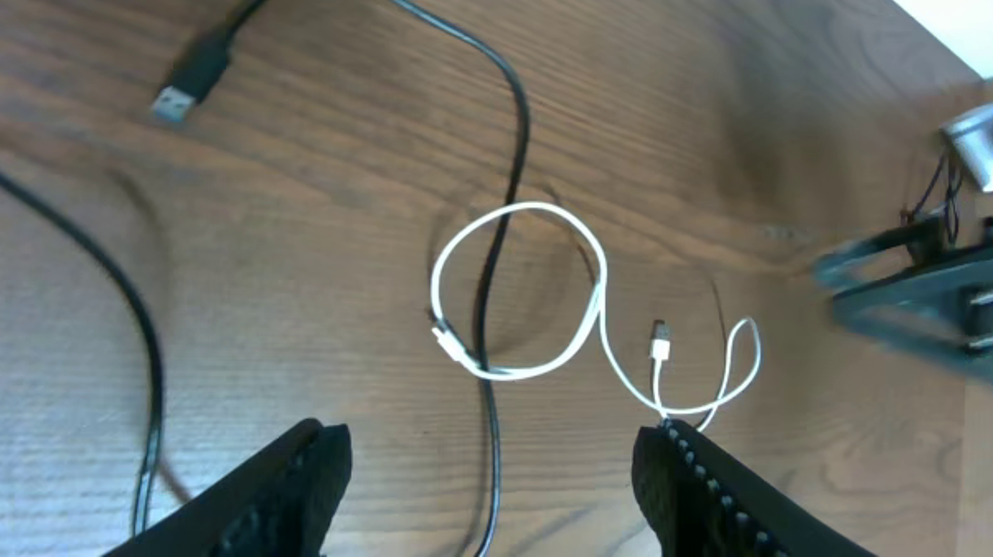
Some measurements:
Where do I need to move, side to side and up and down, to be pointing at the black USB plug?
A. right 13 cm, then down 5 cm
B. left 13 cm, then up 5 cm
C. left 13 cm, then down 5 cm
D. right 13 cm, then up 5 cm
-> B. left 13 cm, then up 5 cm
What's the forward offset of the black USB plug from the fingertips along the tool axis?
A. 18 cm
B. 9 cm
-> A. 18 cm
